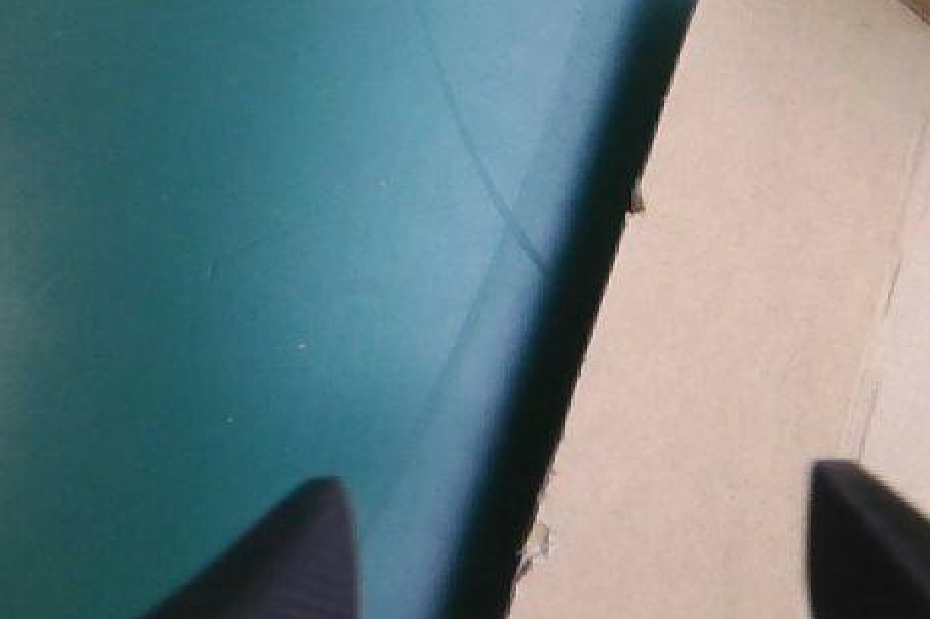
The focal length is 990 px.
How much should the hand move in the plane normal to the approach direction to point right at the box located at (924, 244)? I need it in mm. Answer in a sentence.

To center the box located at (924, 244) on the tool axis, the gripper moves 110 mm right and 28 mm down.

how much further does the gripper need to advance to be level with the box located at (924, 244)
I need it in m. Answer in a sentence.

Only counting the approach direction, the box located at (924, 244) is forward of the fingertip plane by 0.192 m.

